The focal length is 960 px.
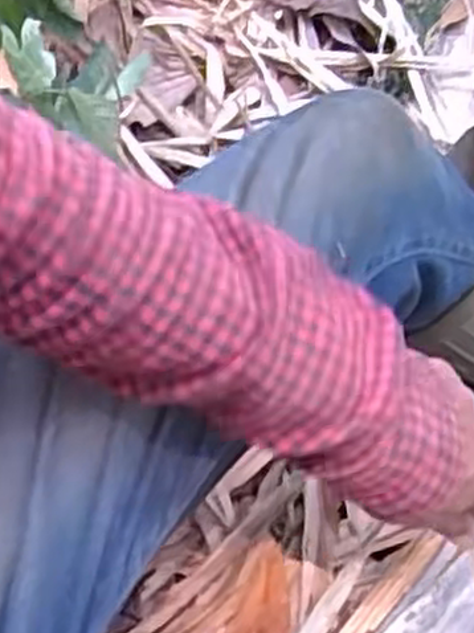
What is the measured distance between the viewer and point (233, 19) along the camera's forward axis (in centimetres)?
88.5

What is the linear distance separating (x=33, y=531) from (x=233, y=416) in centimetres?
10.2

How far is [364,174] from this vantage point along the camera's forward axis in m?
0.47

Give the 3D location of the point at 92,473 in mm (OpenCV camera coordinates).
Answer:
(-61, 66, 428)

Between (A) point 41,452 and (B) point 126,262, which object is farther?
(A) point 41,452

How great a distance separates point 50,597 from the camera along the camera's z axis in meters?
0.42

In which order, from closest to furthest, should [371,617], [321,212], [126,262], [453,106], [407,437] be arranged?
[126,262], [407,437], [321,212], [371,617], [453,106]

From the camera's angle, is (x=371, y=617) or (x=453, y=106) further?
(x=453, y=106)

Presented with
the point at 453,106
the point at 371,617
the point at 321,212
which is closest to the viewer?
the point at 321,212

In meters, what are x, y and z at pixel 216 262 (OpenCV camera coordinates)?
(-0.007, -0.020, 0.364)

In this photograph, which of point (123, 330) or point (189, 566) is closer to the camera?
point (123, 330)

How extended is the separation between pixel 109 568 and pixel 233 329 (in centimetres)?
13.8

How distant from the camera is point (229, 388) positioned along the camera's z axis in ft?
1.21

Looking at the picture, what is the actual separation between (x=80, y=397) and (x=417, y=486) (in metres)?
0.15

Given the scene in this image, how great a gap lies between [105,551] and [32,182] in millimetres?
184

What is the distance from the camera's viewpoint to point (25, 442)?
420 mm

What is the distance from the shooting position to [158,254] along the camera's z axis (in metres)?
0.35

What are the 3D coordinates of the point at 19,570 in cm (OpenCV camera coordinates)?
(-8.8, 10.3, 41.9)

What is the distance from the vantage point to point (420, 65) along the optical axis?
87.2 centimetres

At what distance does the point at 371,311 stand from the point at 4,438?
162 millimetres

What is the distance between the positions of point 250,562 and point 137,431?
16.5cm

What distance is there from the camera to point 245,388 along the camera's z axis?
1.198 feet

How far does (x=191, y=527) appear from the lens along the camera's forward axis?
0.59m
